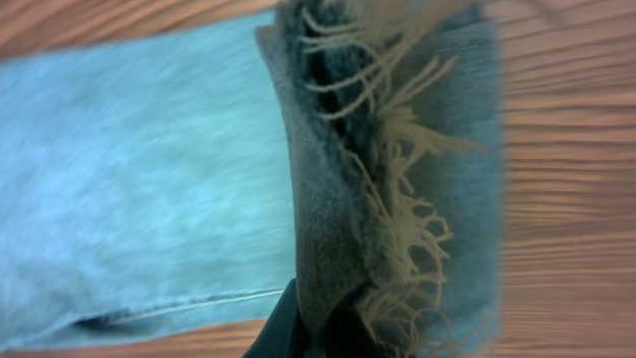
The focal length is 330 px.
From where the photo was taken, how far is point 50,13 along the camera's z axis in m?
0.193

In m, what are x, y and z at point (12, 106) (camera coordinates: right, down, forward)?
(-0.219, -0.052, 0.229)

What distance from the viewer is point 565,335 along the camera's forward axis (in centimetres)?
21.0

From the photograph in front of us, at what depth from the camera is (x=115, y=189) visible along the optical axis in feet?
0.787

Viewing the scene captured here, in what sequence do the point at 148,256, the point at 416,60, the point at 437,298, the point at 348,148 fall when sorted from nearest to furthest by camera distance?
1. the point at 416,60
2. the point at 348,148
3. the point at 437,298
4. the point at 148,256

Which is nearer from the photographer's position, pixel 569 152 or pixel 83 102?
pixel 569 152

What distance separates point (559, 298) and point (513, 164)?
0.313ft

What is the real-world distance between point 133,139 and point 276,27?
12.7 cm

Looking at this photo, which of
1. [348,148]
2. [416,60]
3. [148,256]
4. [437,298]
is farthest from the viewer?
[148,256]

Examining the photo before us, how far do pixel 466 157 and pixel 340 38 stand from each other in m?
0.087

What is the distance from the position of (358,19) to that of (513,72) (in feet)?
0.257

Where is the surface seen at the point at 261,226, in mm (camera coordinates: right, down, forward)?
(-39, 33, 225)

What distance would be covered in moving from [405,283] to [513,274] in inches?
2.63

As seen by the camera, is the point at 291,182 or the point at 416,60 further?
the point at 291,182

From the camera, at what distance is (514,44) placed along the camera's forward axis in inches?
5.94

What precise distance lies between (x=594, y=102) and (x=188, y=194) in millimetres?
237

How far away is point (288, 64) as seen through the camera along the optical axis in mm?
165

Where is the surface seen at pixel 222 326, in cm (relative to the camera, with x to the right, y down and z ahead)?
(-8.2, 12.8, 28.1)

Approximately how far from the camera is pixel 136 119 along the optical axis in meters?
0.211

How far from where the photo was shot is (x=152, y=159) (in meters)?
0.221

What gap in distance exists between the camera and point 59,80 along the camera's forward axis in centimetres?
21.2

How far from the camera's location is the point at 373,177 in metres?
0.178

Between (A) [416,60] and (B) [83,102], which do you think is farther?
(B) [83,102]
